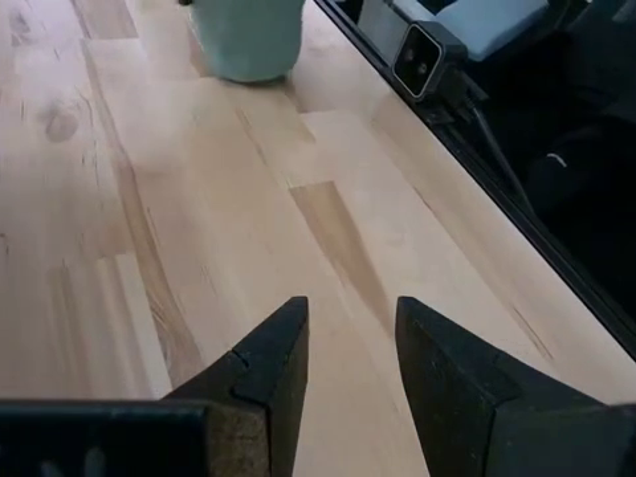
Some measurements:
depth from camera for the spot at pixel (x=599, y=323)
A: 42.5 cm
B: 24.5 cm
B
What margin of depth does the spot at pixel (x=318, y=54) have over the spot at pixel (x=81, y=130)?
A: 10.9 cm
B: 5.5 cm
A
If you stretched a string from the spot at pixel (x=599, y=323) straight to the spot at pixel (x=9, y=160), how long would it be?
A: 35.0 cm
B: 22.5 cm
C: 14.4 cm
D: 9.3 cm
A
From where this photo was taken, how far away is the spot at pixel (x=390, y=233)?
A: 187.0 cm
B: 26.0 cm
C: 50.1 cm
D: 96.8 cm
B
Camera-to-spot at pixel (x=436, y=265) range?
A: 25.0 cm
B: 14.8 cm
A
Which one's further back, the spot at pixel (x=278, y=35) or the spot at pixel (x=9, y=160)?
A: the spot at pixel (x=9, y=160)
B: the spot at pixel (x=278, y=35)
B
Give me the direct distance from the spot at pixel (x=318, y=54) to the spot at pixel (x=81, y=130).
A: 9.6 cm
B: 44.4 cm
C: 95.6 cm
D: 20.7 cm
D
